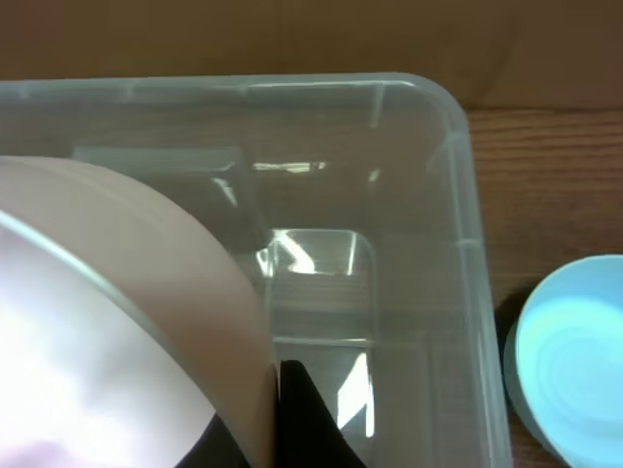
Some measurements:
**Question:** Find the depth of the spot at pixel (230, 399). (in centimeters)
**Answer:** 6.6 centimeters

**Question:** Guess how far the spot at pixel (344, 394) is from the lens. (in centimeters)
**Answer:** 25.6 centimeters

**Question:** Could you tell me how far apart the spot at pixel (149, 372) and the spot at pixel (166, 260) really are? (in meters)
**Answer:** 0.058 meters

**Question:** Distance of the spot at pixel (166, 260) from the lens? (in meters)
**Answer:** 0.079 meters

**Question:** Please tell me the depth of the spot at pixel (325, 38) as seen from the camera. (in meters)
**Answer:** 0.272 meters

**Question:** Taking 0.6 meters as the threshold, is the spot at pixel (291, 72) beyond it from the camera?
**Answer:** no

